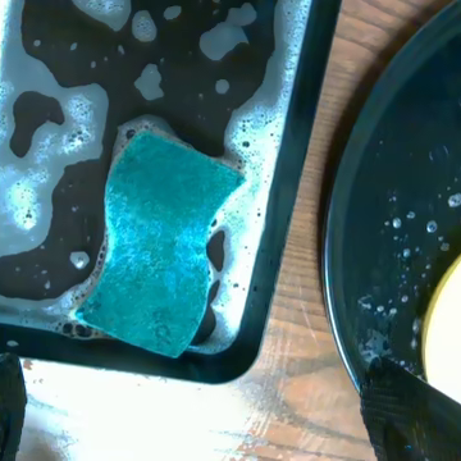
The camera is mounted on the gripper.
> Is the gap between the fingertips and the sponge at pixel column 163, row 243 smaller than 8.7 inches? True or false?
true
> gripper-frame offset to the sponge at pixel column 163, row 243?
0.7 inches left, 1.4 inches down, 5.3 inches forward
